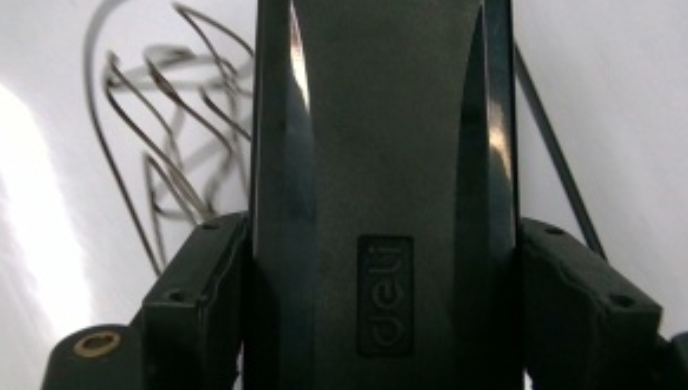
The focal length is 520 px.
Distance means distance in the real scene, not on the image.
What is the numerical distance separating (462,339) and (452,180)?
0.024 metres

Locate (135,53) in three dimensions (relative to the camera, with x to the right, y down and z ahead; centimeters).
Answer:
(-5.0, -3.4, 12.2)

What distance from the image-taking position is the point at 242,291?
3.15 inches

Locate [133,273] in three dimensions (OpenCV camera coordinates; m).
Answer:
(-0.048, 0.018, 0.114)

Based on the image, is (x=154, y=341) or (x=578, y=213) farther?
(x=578, y=213)

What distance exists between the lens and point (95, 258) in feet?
0.371

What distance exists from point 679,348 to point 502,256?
2.6cm

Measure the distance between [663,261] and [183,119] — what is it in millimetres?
127

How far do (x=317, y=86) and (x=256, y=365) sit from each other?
45 millimetres

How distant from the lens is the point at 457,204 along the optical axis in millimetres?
82

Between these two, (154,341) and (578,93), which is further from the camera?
(578,93)

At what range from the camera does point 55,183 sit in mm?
115

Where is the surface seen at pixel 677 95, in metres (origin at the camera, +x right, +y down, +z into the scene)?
(0.091, -0.027, 0.145)

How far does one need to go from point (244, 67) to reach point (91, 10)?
3.9cm

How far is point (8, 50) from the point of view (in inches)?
4.65

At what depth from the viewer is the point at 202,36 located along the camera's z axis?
0.410 ft

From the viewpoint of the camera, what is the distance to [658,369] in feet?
0.208

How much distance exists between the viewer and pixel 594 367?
2.49 inches

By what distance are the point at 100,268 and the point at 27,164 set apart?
2.9 cm

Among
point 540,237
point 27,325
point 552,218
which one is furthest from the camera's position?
point 552,218

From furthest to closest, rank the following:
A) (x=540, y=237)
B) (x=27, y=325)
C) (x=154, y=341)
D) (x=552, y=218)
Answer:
(x=552, y=218), (x=27, y=325), (x=540, y=237), (x=154, y=341)

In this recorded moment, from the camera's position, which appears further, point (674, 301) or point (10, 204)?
point (674, 301)

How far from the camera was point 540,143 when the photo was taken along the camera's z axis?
0.437 feet
